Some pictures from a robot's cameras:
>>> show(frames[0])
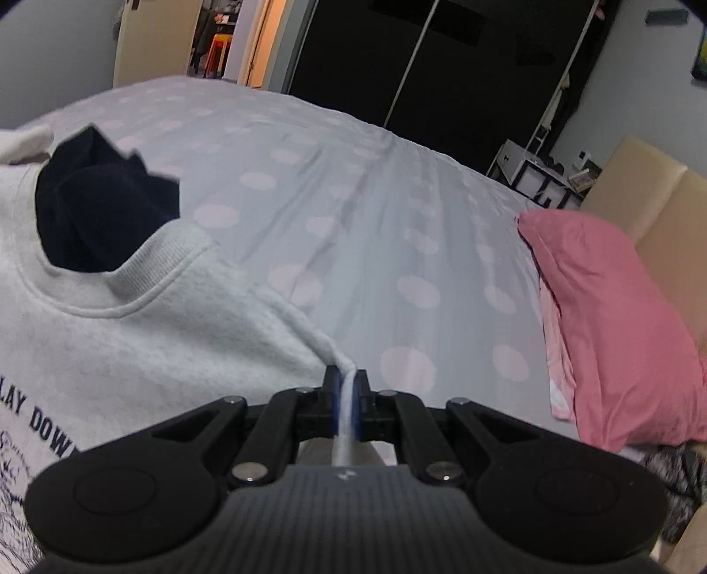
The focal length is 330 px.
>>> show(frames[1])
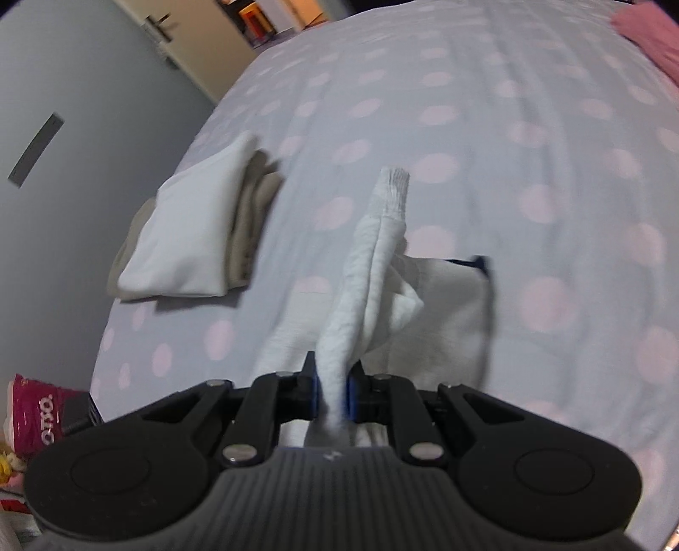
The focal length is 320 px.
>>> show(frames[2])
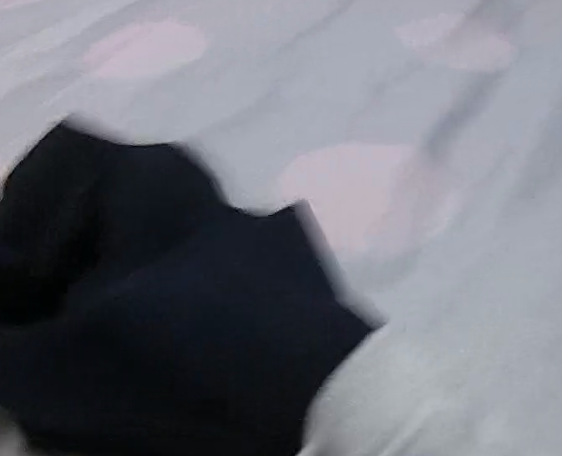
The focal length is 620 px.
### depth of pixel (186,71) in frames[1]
1622 millimeters.

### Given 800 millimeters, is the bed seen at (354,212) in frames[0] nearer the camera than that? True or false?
True.

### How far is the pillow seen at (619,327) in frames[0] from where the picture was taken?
452 millimeters.

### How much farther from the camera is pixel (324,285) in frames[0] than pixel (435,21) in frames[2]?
65 millimeters.

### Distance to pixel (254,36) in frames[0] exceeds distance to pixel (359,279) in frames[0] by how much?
1871 millimeters.

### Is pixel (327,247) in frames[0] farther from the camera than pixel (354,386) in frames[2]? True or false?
True.

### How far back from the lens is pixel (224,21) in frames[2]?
386 millimeters.

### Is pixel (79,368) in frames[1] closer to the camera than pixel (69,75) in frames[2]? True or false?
False.

